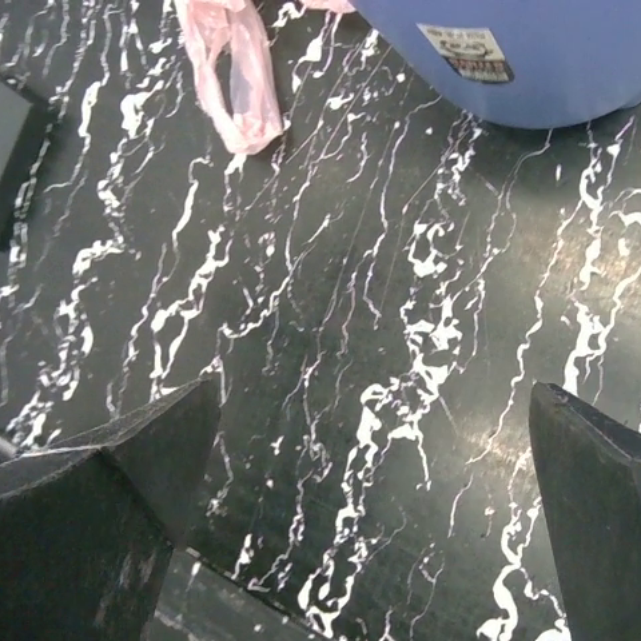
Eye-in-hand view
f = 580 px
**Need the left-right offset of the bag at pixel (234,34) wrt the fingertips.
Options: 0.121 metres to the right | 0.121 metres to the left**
0.121 metres to the left

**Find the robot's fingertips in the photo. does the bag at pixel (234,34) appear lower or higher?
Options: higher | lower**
higher

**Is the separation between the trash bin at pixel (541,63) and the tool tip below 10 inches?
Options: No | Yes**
Yes

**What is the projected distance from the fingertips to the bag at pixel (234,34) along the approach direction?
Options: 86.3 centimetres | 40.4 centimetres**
40.4 centimetres

